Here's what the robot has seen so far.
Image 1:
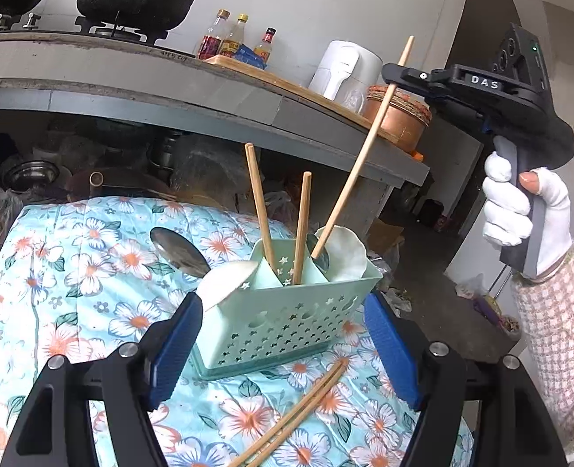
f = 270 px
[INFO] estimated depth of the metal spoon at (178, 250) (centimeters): 21.3
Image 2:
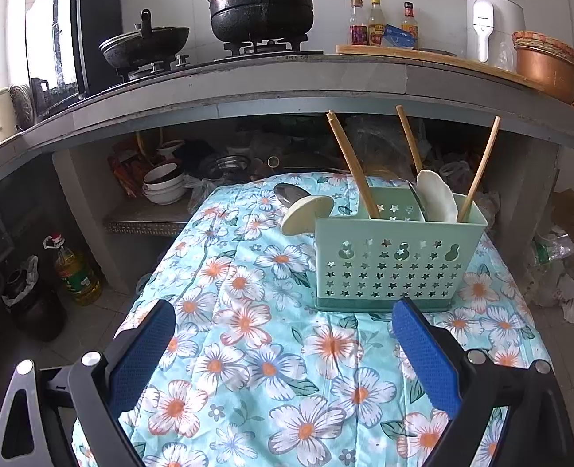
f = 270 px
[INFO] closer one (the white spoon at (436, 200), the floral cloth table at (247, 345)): white spoon
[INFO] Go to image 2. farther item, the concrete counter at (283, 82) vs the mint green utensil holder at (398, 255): concrete counter
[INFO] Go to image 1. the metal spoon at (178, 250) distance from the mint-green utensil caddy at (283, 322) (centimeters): 11.5
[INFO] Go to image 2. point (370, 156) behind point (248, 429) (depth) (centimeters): 49.6
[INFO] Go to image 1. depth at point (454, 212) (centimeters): 449.7
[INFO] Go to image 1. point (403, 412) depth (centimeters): 28.2
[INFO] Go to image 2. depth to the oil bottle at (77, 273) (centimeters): 88.3
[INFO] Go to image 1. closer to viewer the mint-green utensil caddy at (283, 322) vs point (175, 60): mint-green utensil caddy at (283, 322)
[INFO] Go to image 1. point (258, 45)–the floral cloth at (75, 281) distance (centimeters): 93.7
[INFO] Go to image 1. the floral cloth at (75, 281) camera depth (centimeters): 24.7
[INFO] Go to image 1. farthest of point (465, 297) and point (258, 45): point (465, 297)
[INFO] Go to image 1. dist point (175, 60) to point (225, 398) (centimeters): 42.1
